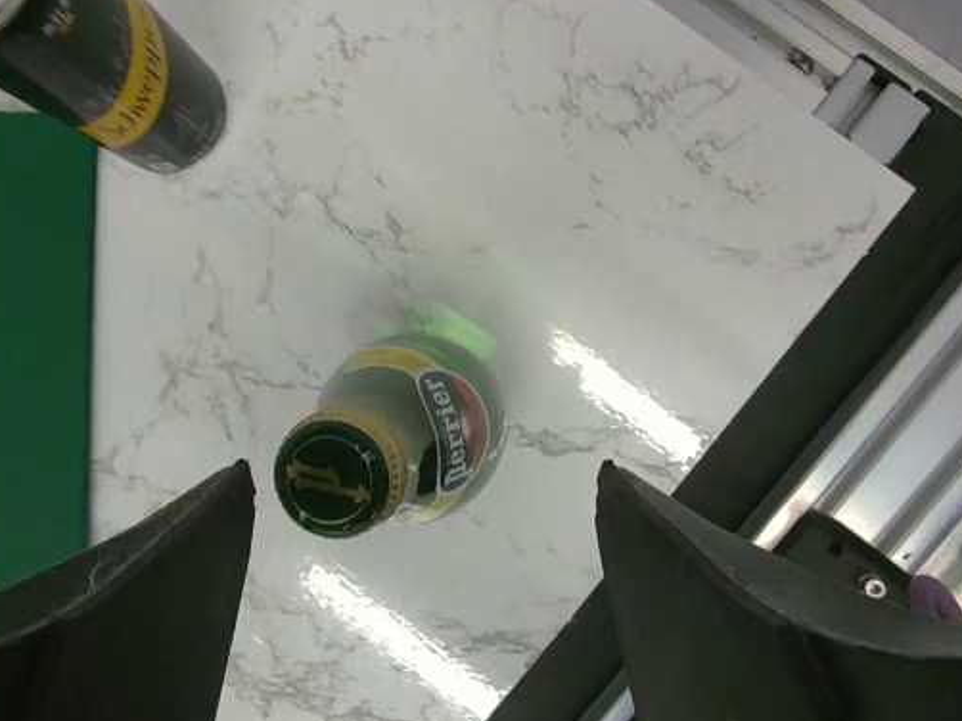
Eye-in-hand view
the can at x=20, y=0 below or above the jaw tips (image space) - Above.
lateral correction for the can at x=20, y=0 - Left: 11.1cm.
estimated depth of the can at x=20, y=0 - 20.5cm.
